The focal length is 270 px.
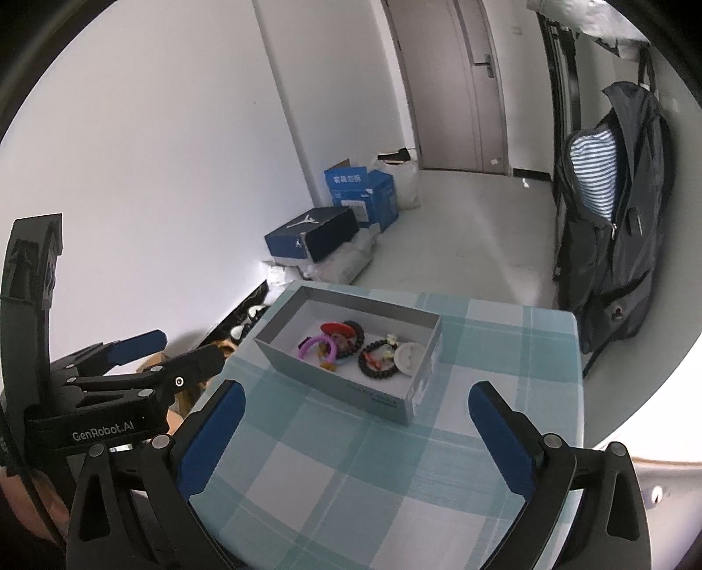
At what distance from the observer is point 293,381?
0.31m

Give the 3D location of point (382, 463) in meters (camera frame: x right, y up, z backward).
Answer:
(0.023, -0.146, -0.216)

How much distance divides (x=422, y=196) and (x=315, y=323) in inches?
65.15

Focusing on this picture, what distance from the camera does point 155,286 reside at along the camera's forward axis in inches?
30.12

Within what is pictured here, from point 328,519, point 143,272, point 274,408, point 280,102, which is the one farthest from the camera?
point 280,102

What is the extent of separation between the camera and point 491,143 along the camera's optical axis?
1.77 m

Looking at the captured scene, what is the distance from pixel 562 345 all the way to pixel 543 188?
201.1cm

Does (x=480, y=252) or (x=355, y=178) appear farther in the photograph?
(x=355, y=178)

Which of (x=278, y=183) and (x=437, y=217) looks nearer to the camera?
(x=278, y=183)

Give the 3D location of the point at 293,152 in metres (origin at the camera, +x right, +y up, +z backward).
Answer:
(-0.313, 0.736, -1.142)

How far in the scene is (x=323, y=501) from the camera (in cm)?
19.6

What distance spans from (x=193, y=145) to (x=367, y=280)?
0.91m

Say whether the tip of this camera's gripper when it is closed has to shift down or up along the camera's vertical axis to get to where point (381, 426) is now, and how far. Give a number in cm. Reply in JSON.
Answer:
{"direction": "down", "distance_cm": 8.3}

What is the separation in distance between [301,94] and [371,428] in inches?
59.20

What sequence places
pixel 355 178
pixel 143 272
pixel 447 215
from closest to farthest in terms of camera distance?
pixel 143 272, pixel 355 178, pixel 447 215

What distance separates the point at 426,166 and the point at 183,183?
215.0 cm

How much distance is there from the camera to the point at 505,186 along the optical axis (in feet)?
5.49

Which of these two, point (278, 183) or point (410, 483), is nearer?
point (410, 483)

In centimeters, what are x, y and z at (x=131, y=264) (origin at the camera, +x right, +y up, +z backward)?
(-76.8, 13.6, -67.1)

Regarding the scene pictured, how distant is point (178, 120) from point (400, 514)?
1.18 meters

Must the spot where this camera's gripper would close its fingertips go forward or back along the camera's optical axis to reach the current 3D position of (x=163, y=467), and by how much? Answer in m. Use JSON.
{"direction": "back", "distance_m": 0.081}

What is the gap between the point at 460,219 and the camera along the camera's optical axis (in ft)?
4.57

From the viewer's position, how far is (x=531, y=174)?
67.85 inches

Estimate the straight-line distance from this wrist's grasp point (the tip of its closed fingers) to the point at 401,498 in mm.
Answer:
147

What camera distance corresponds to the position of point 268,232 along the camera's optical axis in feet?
3.76

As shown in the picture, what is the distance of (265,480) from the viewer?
0.22 meters

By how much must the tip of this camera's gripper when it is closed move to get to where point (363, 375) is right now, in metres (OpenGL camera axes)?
(0.005, -0.042, -0.161)
